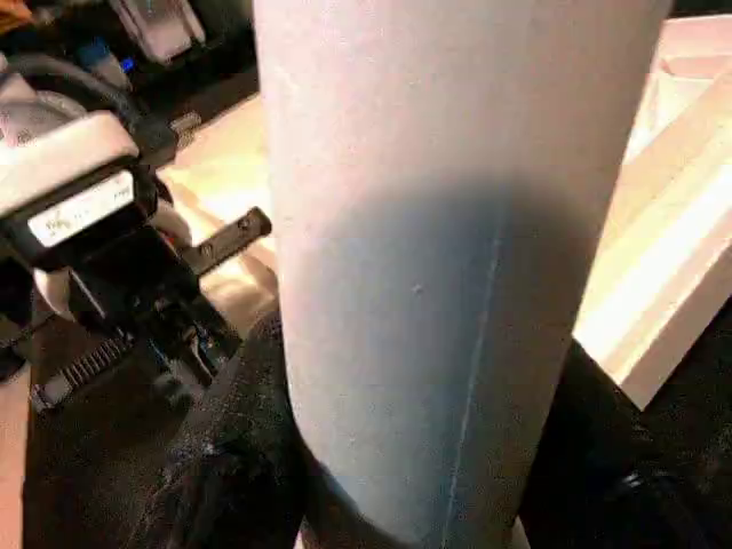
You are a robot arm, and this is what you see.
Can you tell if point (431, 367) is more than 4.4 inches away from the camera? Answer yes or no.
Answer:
no
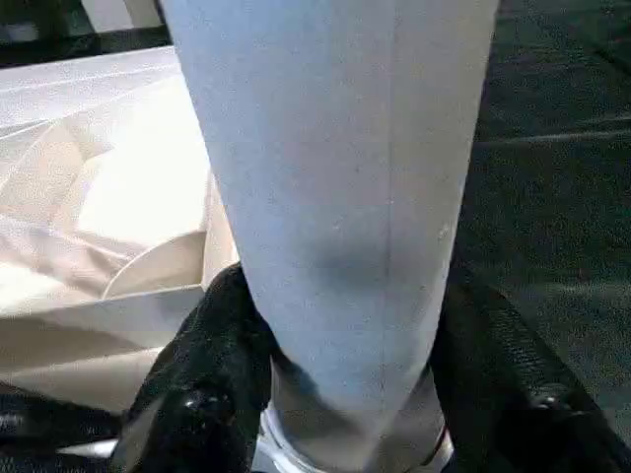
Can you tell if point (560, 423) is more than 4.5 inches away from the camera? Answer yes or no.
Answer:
no
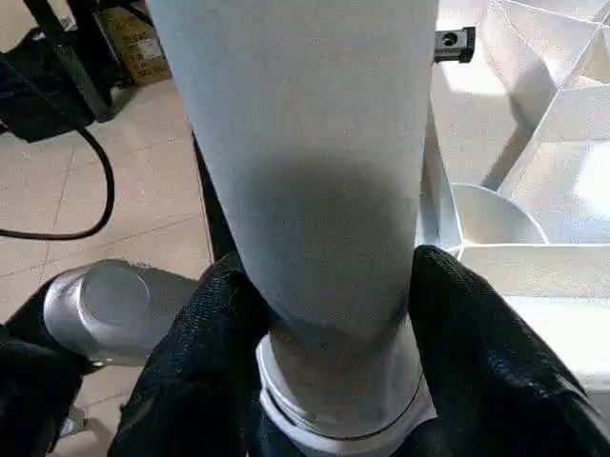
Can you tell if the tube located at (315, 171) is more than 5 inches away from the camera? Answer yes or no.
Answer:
no
